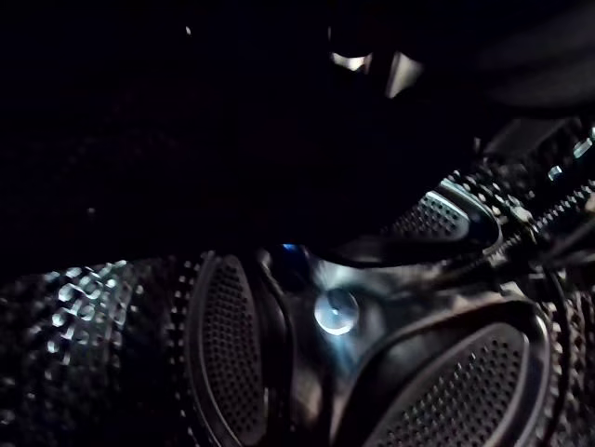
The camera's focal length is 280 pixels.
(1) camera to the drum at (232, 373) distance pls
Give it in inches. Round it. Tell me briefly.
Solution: Around 17 inches.
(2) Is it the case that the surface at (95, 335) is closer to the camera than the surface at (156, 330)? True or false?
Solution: true
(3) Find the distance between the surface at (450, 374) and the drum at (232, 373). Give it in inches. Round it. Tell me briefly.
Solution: 12 inches
